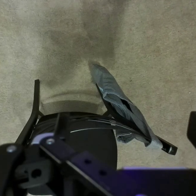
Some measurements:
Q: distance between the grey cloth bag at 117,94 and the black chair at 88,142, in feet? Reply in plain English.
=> The vector from the grey cloth bag at 117,94 to the black chair at 88,142 has a length of 1.1 feet.
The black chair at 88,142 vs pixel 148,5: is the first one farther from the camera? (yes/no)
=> No
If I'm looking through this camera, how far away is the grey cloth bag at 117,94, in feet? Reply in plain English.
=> The grey cloth bag at 117,94 sits 2.7 feet from the camera.
